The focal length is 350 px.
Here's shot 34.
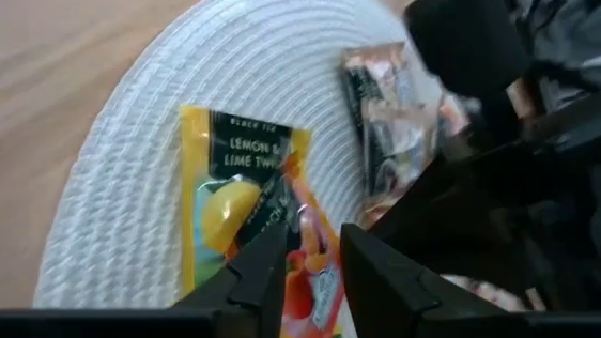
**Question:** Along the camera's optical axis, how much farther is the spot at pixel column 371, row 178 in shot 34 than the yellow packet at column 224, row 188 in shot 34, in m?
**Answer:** roughly 0.071 metres

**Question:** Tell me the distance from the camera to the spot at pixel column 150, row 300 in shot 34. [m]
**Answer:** roughly 0.111 metres

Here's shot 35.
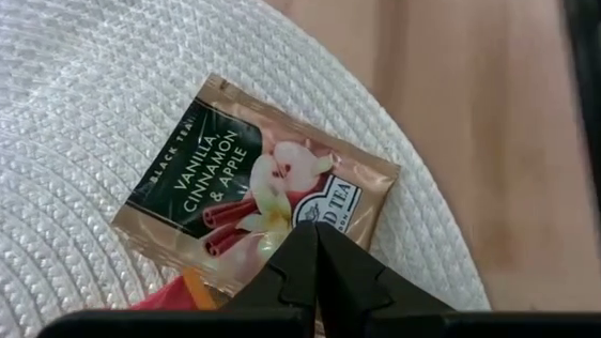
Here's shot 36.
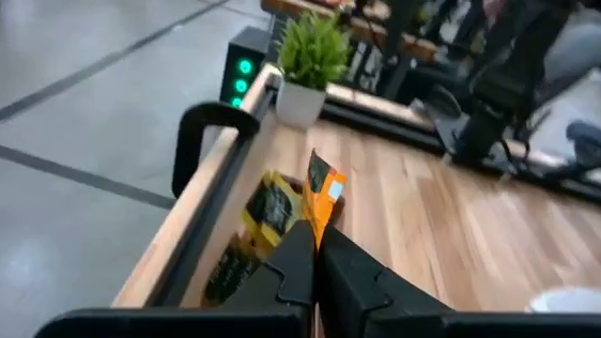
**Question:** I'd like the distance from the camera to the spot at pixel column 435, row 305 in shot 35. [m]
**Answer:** roughly 0.060 metres

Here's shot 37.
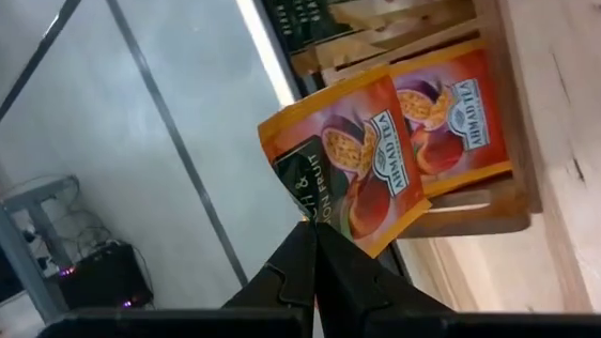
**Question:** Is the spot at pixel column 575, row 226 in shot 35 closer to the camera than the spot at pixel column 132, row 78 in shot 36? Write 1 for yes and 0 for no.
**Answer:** 1

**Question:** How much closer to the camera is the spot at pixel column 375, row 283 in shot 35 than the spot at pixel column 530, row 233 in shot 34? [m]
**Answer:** 0.065 metres

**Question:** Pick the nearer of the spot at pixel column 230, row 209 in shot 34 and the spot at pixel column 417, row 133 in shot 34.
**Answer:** the spot at pixel column 230, row 209 in shot 34

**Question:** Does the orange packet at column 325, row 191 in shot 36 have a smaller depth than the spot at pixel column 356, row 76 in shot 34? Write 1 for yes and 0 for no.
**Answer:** 1

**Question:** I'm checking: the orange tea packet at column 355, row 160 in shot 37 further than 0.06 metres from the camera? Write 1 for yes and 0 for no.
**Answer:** 1

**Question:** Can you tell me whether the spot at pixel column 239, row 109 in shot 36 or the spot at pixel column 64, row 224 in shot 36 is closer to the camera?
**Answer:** the spot at pixel column 239, row 109 in shot 36

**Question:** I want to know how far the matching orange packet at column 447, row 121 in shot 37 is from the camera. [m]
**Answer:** roughly 0.162 metres

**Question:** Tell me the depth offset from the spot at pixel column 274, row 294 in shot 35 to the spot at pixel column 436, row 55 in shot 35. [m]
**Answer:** roughly 0.090 metres

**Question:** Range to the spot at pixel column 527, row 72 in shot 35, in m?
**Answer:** roughly 0.148 metres

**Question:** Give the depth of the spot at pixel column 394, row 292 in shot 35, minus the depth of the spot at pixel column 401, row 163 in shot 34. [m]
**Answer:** -0.166 metres

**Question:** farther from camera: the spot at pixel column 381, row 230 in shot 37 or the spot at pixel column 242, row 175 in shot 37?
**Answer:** the spot at pixel column 242, row 175 in shot 37

